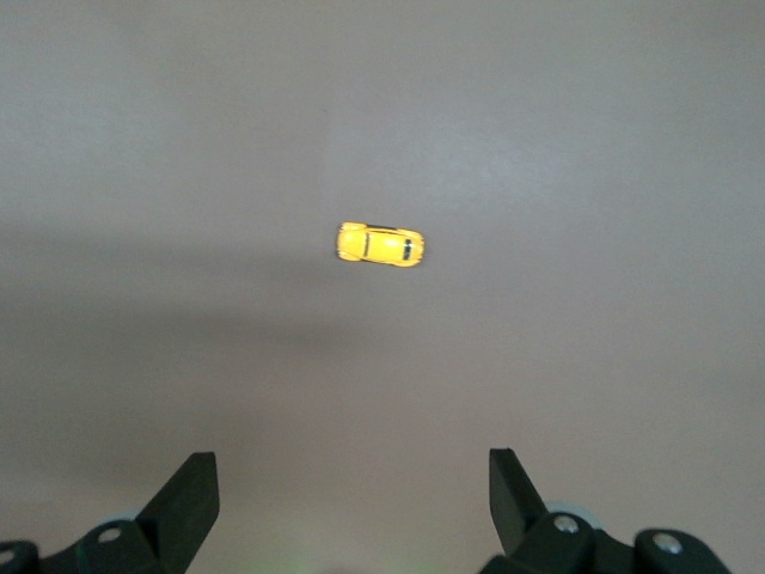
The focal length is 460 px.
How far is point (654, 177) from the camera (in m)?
0.567
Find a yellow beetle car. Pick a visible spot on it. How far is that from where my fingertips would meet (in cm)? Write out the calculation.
Where the fingertips would meet: at (354, 457), depth ≈ 16.4 cm
Yellow beetle car: at (378, 244), depth ≈ 55.1 cm
Ahead = object depth − fingertip depth = 55.1 − 16.4 = 38.7 cm
Right of the fingertips ≈ 0.2 cm
Down from the fingertips ≈ -11.2 cm
Distance = √(ahead² + right² + down²) = √(38.7² + 0.2² + (-11.2)²) = 40.3 cm
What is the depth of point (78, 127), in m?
0.571
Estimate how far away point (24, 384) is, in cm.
62.9
